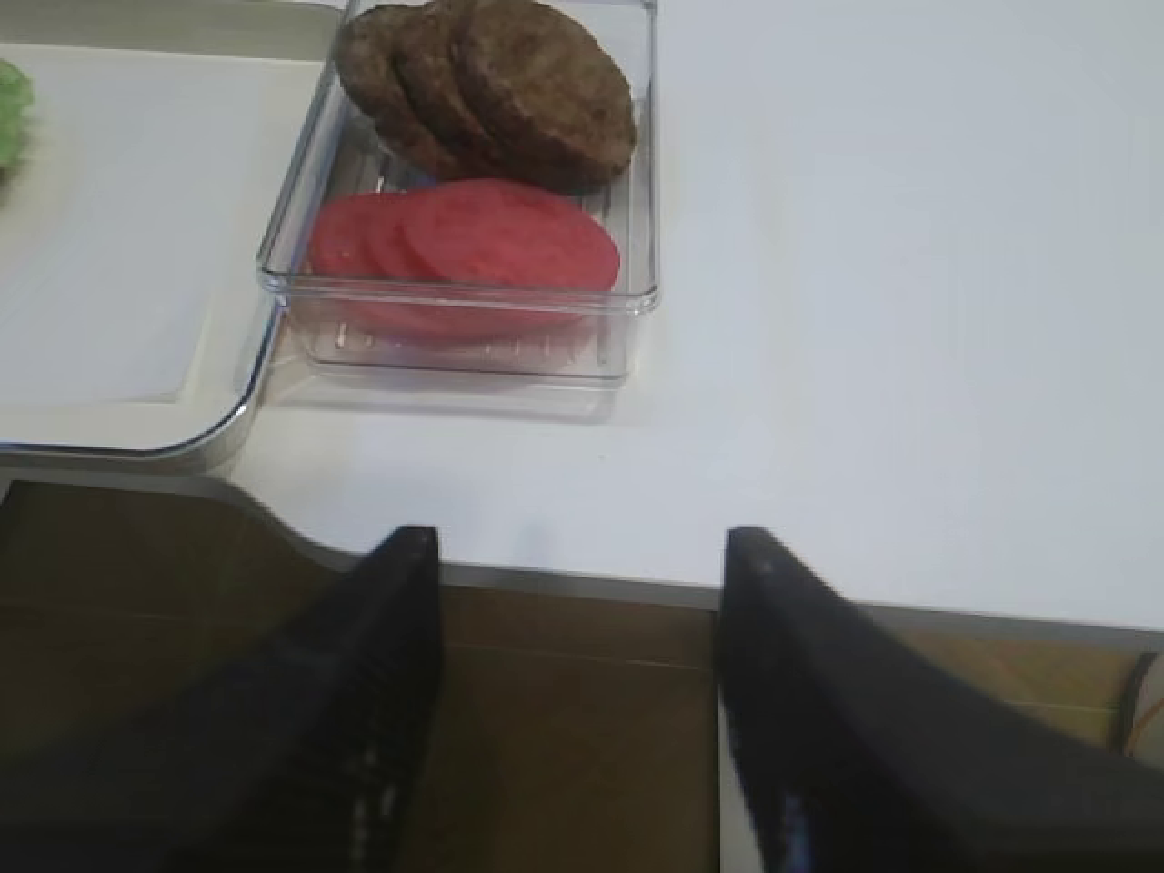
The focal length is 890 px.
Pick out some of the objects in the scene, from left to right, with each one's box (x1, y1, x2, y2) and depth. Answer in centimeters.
1. white tray: [0, 0, 336, 469], 43.3 cm
2. green lettuce: [0, 60, 33, 171], 37.9 cm
3. clear plastic container: [258, 0, 658, 387], 35.5 cm
4. brown meat patty: [335, 5, 471, 178], 34.6 cm
5. brown meat patty: [395, 0, 504, 175], 34.7 cm
6. brown meat patty: [453, 0, 637, 187], 36.2 cm

